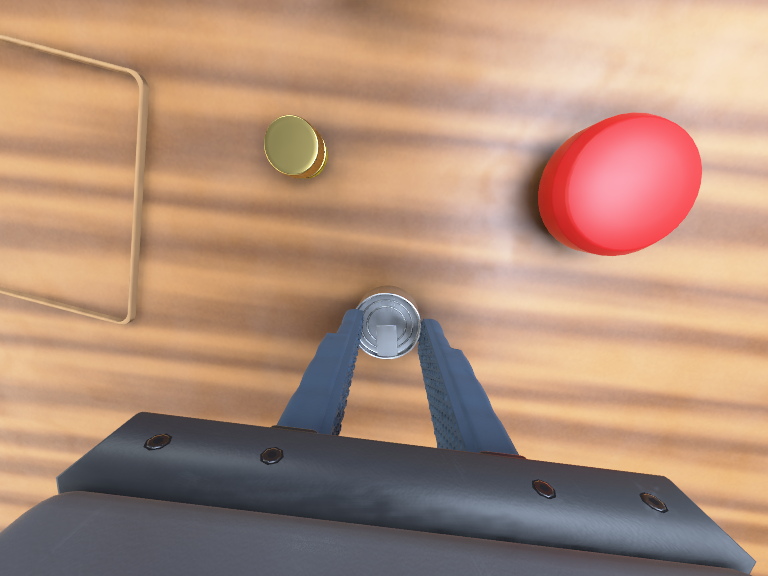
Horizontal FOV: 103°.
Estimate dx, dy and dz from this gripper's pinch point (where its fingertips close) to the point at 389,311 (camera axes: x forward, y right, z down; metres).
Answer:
(0.000, -0.001, -0.013)

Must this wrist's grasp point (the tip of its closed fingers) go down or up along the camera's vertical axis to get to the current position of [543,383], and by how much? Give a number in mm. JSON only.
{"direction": "down", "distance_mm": 44}

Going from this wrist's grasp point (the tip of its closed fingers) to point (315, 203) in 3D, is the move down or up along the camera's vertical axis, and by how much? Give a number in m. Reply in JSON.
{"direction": "up", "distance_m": 0.088}

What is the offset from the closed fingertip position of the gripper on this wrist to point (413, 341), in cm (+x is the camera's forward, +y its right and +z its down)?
(0.4, 1.6, 0.8)

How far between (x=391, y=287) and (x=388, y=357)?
0.160 ft

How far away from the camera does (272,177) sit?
0.211 m

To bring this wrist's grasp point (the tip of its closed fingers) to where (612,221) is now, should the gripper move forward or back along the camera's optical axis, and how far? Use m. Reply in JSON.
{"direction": "back", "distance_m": 0.044}

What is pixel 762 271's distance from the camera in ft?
0.679

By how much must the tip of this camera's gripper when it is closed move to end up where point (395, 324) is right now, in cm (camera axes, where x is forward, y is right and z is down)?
(0.2, 0.3, -0.4)

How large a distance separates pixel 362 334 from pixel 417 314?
41 millimetres

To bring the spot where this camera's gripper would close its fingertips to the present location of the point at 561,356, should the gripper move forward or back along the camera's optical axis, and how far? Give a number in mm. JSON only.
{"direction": "forward", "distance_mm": 23}

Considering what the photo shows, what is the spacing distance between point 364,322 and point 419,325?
3.7 cm

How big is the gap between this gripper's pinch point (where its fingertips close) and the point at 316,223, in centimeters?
9.2

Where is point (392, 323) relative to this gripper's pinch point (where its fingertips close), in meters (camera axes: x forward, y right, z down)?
(0.002, 0.001, -0.005)

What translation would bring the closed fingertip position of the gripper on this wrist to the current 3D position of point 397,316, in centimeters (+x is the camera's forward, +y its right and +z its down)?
(0.1, 0.4, -1.0)

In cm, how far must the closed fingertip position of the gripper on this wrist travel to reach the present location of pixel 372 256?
5.5

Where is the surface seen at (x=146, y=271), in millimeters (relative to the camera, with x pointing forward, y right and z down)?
(232, -180, -13)

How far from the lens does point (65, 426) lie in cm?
27.0

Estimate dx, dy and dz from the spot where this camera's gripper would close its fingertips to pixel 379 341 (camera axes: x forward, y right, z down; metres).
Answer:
(0.003, -0.008, 0.008)

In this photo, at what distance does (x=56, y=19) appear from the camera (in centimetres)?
19.5
